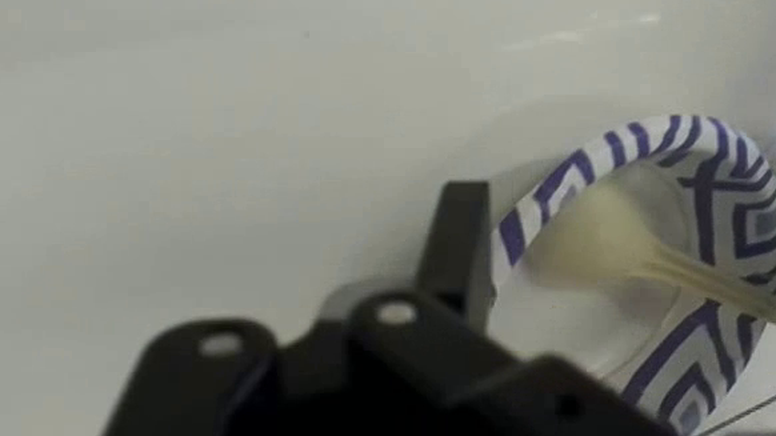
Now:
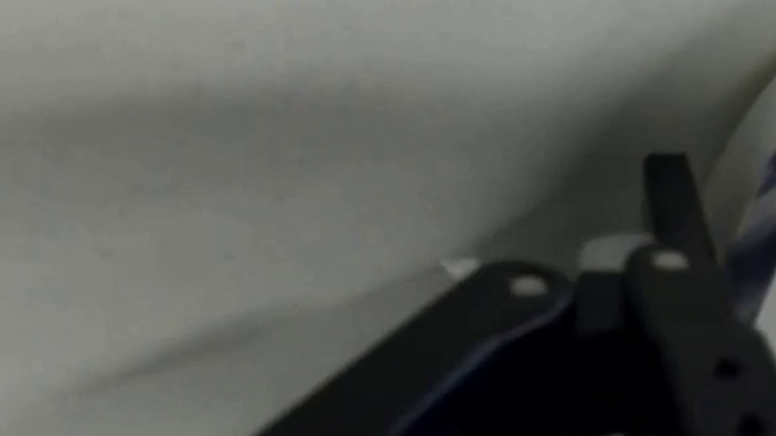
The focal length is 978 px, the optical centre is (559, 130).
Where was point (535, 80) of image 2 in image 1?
[362, 253]
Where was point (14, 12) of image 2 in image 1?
[110, 270]
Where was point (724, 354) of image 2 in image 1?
on the gripper
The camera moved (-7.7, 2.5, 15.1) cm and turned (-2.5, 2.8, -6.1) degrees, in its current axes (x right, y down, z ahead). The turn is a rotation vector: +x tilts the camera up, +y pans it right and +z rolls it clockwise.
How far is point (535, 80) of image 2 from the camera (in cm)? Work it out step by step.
In image 1: (362, 253)
Lens distortion: small
With the camera's turn undone = (362, 253) rotated by (2.5, -2.8, 6.1) degrees = (303, 187)
Shift in x = 303 − 535 = -232 px
Pixels from centre = 303 − 559 = -256 px
Depth = (focal length × move right − pixels from centre × move ahead) ÷ shift = (978 × (-7.7) − (-256) × 15.1) ÷ (-232) = (-7530.6 − (-3865.6)) ÷ (-232) = -3665 ÷ (-232) = 15.8 cm
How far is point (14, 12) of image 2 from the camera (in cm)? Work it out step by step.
In image 1: (110, 270)
Lens distortion: small
With the camera's turn undone = (110, 270) rotated by (2.5, -2.8, 6.1) degrees = (42, 178)
Shift in y = 178 − 12 = 166 px
Pixels from centre = 178 − 130 = 48 px
Depth = (focal length × move down − pixels from centre × move ahead) ÷ shift = (978 × 2.5 − 48 × 15.1) ÷ 166 = (2445 − 724.8) ÷ 166 = 1720.2 ÷ 166 = 10.4 cm
